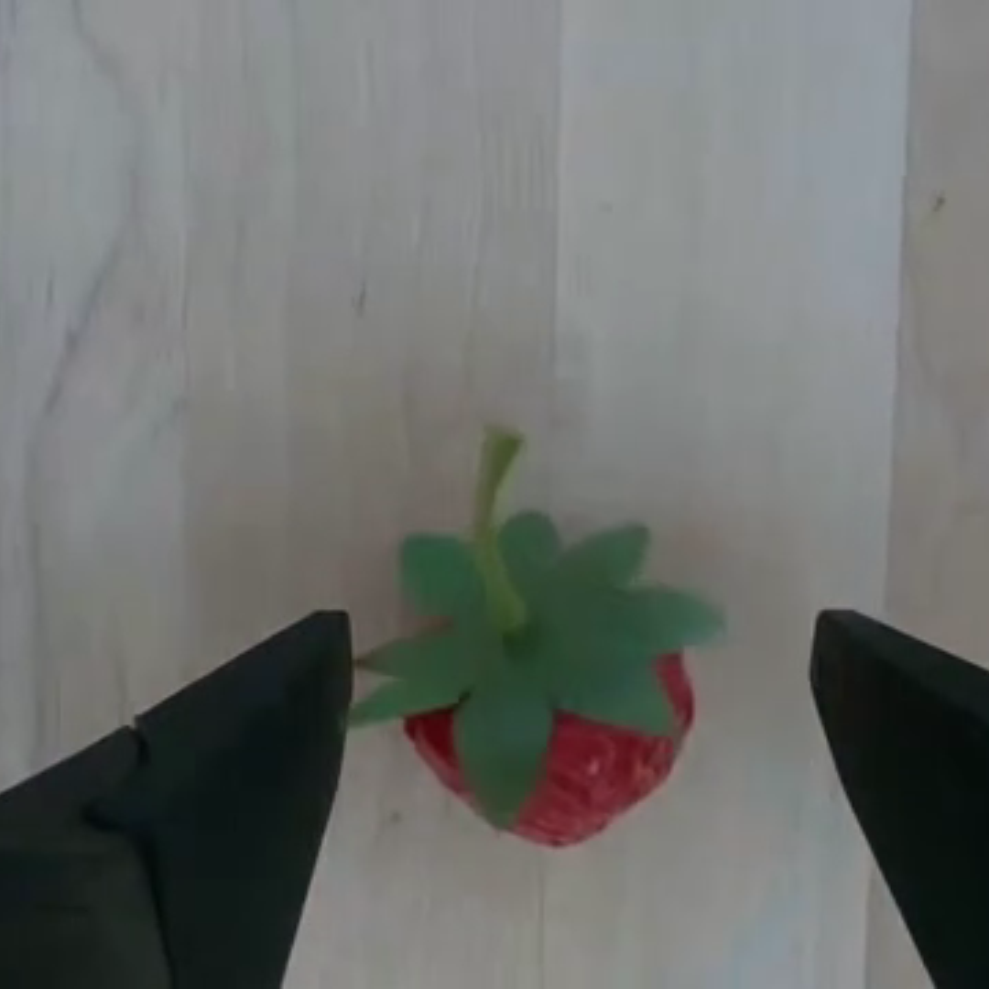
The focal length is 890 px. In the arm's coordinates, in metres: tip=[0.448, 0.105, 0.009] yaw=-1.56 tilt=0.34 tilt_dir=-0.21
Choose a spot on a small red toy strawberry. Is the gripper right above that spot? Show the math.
Small red toy strawberry: at (537, 690)
Where the gripper would land: (592, 657)
Gap right in the image: about -0.009 m
Gap up in the image: about 0.001 m
Image right, in the arm's axes = (cos(yaw), sin(yaw)) = (cos(-1.56), sin(-1.56)) = (0.011, -1.000)
Image up, in the arm's axes = (-sin(yaw), cos(yaw)) = (1.000, 0.011)
Move = gap right * image right + gap up * image up = -0.009 * (0.011, -1.000) + 0.001 * (1.000, 0.011) = (0.001, 0.009) m
New position = tip + move = (0.448, 0.105) + (0.001, 0.009) = (0.449, 0.114) m
Distance to move = sqrt(0.001^2 + 0.009^2) = 0.009 m
Lined up (within 0.02 m)? 0.009 < 0.02, so yes
